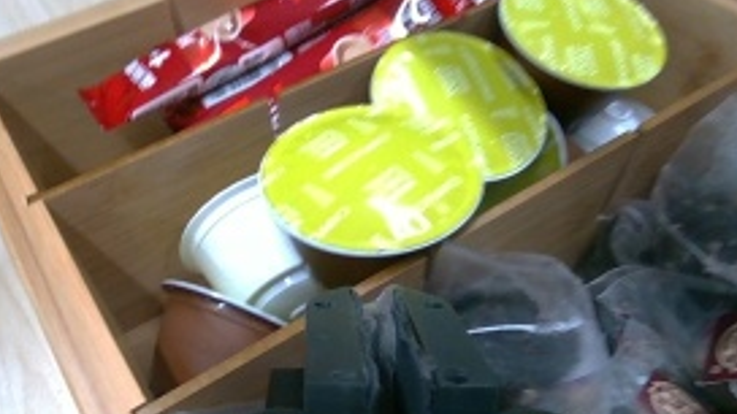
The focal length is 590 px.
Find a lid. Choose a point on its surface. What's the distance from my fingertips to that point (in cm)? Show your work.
Where the fingertips would meet: pixel (368, 331), depth ≈ 11.2 cm
Lid: pixel (367, 174), depth ≈ 13.7 cm
Forward = object depth - fingertip depth = 13.7 - 11.2 = 2.5 cm
Right of the fingertips ≈ 0.2 cm
Down from the fingertips ≈ -3.5 cm
Straight-line distance = sqrt(forward^2 + right^2 + down^2) = sqrt(2.5^2 + 0.2^2 + (-3.5)^2) = 4.3 cm
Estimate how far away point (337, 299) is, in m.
0.104
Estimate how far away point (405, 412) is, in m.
0.086
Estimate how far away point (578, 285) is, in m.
0.135
